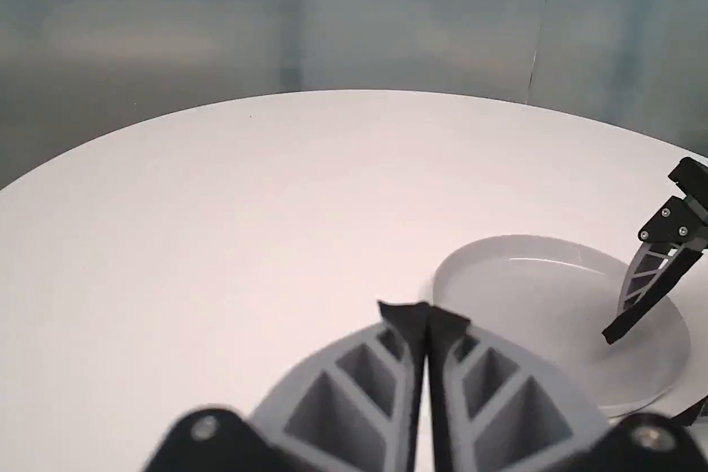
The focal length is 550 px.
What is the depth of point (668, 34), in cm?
121.9
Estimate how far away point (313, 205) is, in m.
0.512
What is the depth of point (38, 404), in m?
0.276
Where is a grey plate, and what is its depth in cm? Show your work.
Location: (542, 291)
Opposite edges: (468, 244), (677, 379)
Apparent span = √((677 − 468)² + (379 − 244)²) = 249 px
Real span ≈ 18.4 cm
Distance from the camera = focal length × real span / apparent span = 550 × 18.4 / 249 = 40.6 cm
